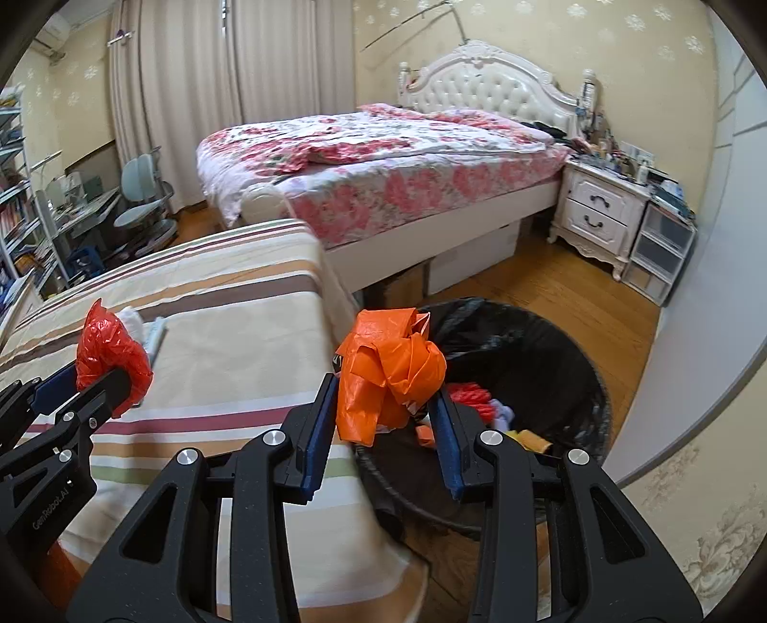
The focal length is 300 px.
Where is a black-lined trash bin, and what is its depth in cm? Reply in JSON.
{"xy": [528, 336], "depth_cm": 33.8}
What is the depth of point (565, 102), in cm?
132.9
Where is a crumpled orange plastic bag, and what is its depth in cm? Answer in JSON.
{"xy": [389, 369], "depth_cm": 9.8}
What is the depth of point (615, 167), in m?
1.205
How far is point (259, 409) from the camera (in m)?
0.179
